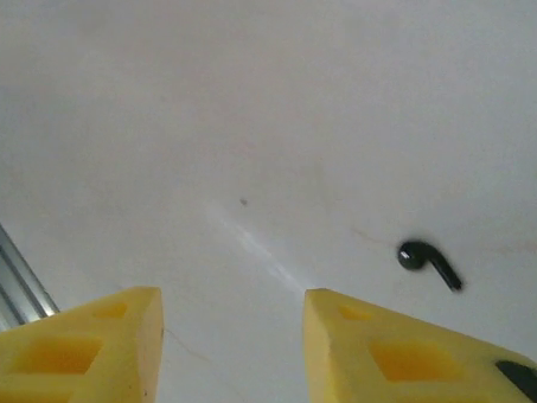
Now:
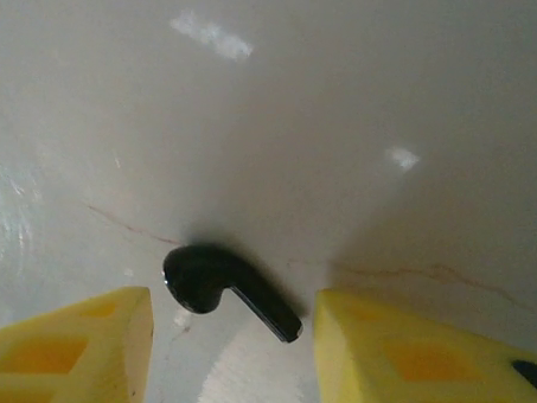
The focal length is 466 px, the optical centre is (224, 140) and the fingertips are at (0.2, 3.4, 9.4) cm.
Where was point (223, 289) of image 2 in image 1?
[427, 260]
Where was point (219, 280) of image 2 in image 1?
[425, 253]
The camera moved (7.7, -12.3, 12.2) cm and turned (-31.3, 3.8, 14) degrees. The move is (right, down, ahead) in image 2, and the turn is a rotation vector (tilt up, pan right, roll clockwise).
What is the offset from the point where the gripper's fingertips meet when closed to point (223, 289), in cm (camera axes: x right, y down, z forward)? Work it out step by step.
Same point in image 1: (427, 260)
Lens distortion: small
Without the rotation = (427, 260) rotated by (31.3, -3.8, -14) degrees = (389, -49)
Parallax in y = -49 - 289 = -338 px
Pixels from centre = -49 - 140 = -189 px
Depth = (focal length * move down - pixels from centre * move ahead) / parallax = (466 * (-12.3) - (-189) * 12.2) / (-338) = (-5731.8 - (-2305.8)) / (-338) = -3426 / (-338) = 10.1 cm
Right of the camera = (x - centre x) * depth / focal length = (223 - 224) * 10.1 / 466 = 0.0 cm
Down from the camera = (y - centre y) * depth / focal length = (289 - 140) * 10.1 / 466 = 3.2 cm
Offset = (right, down, depth) - fingertips = (0.0, 3.2, 10.1) - (0.2, 3.4, 9.4) = (-0.2, -0.2, 0.7) cm
Between the fingers? maybe
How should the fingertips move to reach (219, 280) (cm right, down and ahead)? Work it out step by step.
Same point in image 1: (425, 253)
Lens distortion: small
Without the rotation = (425, 253) rotated by (31.3, -3.8, -14) degrees = (387, -56)
Parallax in y = -56 - 280 = -336 px
Pixels from centre = -56 - 140 = -196 px
Depth = (focal length * move down - pixels from centre * move ahead) / parallax = (466 * (-12.3) - (-196) * 12.2) / (-336) = (-5731.8 - (-2391.2)) / (-336) = -3340.6 / (-336) = 9.9 cm
Right of the camera = (x - centre x) * depth / focal length = (219 - 224) * 9.9 / 466 = -0.1 cm
Down from the camera = (y - centre y) * depth / focal length = (280 - 140) * 9.9 / 466 = 3.0 cm
Offset = (right, down, depth) - fingertips = (-0.1, 3.0, 9.9) - (0.2, 3.4, 9.4) = (-0.3, -0.4, 0.5) cm
Between the fingers? maybe
